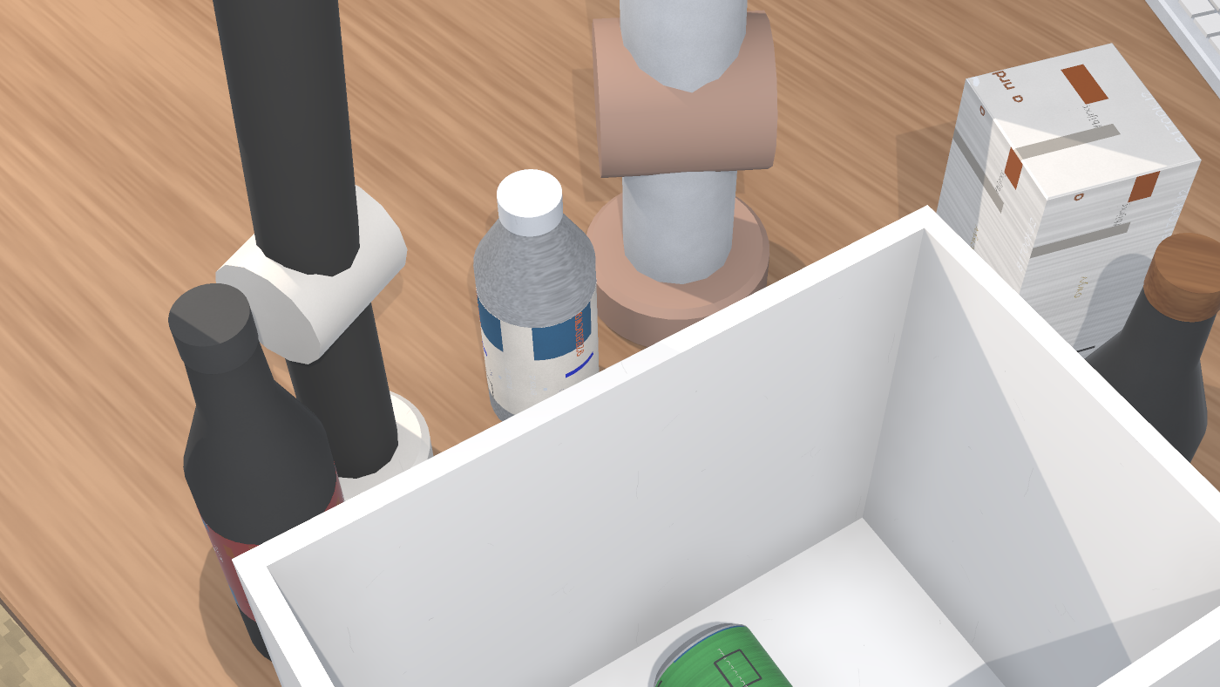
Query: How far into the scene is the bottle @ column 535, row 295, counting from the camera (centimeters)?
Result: 75.3
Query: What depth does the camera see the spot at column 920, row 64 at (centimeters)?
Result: 100.8
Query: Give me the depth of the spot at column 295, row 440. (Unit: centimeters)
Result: 64.8
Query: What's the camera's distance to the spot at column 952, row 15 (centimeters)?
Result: 103.6
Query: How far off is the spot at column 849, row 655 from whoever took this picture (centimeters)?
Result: 75.9
